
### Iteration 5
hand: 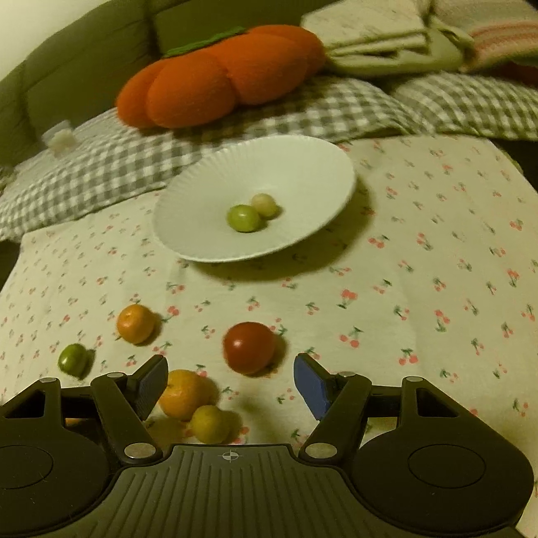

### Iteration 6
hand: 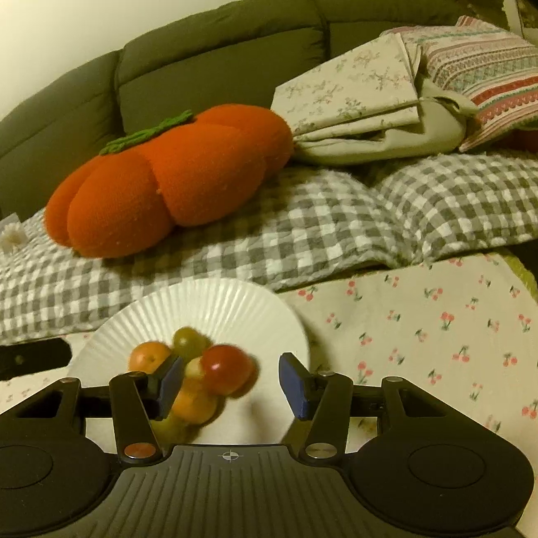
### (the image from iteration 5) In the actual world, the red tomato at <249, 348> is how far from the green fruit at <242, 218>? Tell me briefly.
roughly 141 millimetres

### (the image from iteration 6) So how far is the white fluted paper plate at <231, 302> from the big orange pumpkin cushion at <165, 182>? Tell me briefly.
About 138 millimetres apart.

